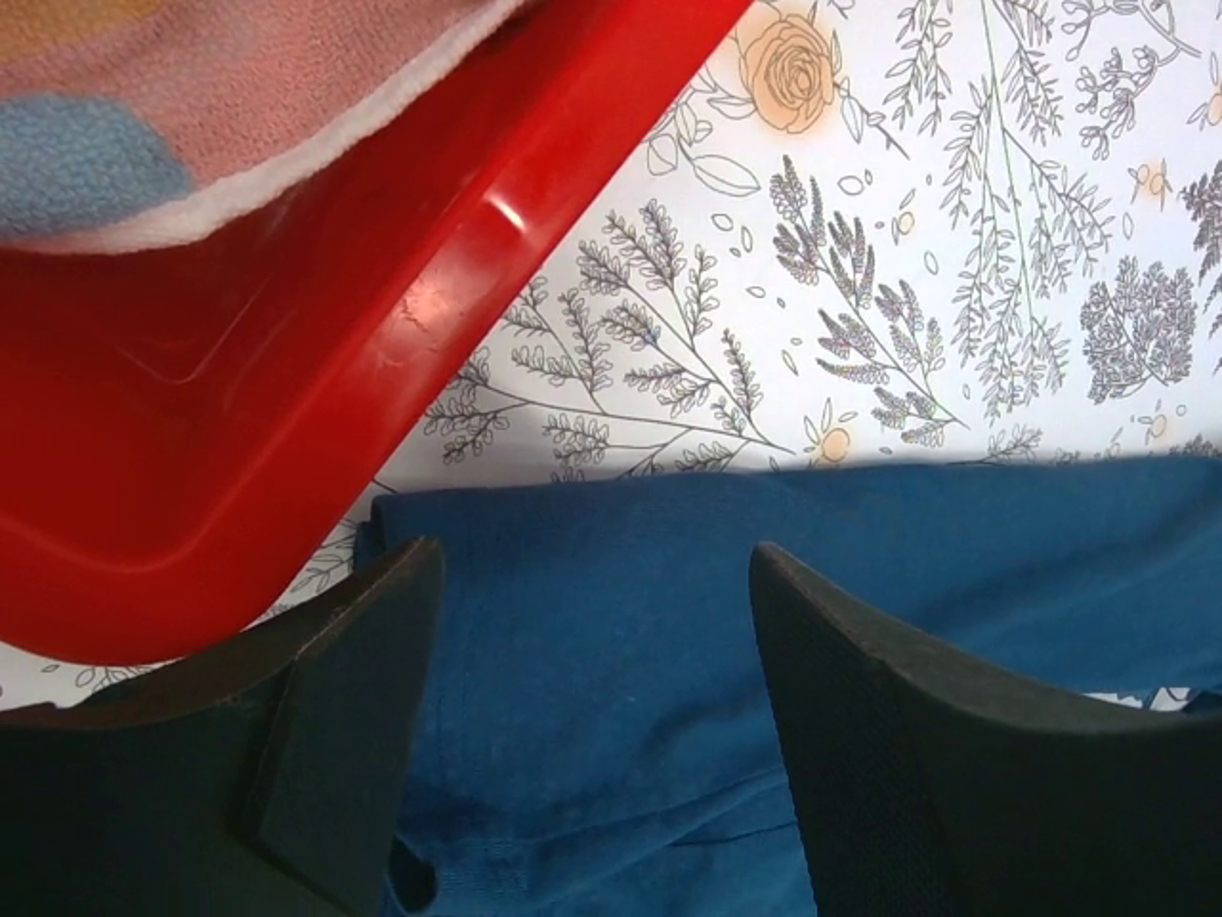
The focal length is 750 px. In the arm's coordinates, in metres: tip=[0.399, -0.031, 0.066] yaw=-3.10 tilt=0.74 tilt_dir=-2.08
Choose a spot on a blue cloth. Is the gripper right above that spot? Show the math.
Blue cloth: pixel (596, 759)
Where the gripper would land: (527, 506)
Gap right in the picture ≈ 0.022 m
Gap up in the picture ≈ -0.082 m
Picture right, in the arm's axes = (cos(yaw), sin(yaw)) = (cos(-3.10), sin(-3.10)) = (-0.999, -0.042)
Picture up, in the arm's axes = (-sin(yaw), cos(yaw)) = (0.042, -0.999)
Move = gap right × picture right + gap up × picture up = 0.022 × (-0.999, -0.042) + (-0.082) × (0.042, -0.999) = (-0.025, 0.081) m
Goal = tip + move = (0.399, -0.031) + (-0.025, 0.081) = (0.374, 0.050) m
Distance to move = √((-0.025)² + 0.081²) = 0.085 m
Lined up (within 0.02 m)? 0.085 ≥ 0.02, so no
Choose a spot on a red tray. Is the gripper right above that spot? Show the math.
Red tray: pixel (226, 333)
Where the gripper would land: (527, 506)
Gap right in the picture ≈ -0.061 m
Gap up in the picture ≈ 0.044 m
Picture right, in the arm's axes = (cos(yaw), sin(yaw)) = (cos(-3.10), sin(-3.10)) = (-0.999, -0.042)
Picture up, in the arm's axes = (-sin(yaw), cos(yaw)) = (0.042, -0.999)
Move = gap right × picture right + gap up × picture up = -0.061 × (-0.999, -0.042) + 0.044 × (0.042, -0.999) = (0.063, -0.041) m
Goal = tip + move = (0.399, -0.031) + (0.063, -0.041) = (0.462, -0.072) m
Distance to move = √(0.063² + (-0.041)²) = 0.075 m
Lined up (within 0.02 m)? 0.075 ≥ 0.02, so no
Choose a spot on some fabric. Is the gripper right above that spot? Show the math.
Fabric: pixel (159, 119)
Where the gripper would land: (527, 506)
Gap right in the picture ≈ -0.066 m
Gap up in the picture ≈ 0.077 m
Picture right, in the arm's axes = (cos(yaw), sin(yaw)) = (cos(-3.10), sin(-3.10)) = (-0.999, -0.042)
Picture up, in the arm's axes = (-sin(yaw), cos(yaw)) = (0.042, -0.999)
Move = gap right × picture right + gap up × picture up = -0.066 × (-0.999, -0.042) + 0.077 × (0.042, -0.999) = (0.069, -0.074) m
Goal = tip + move = (0.399, -0.031) + (0.069, -0.074) = (0.468, -0.105) m
Distance to move = √(0.069² + (-0.074)²) = 0.101 m
Lined up (within 0.02 m)? 0.101 ≥ 0.02, so no
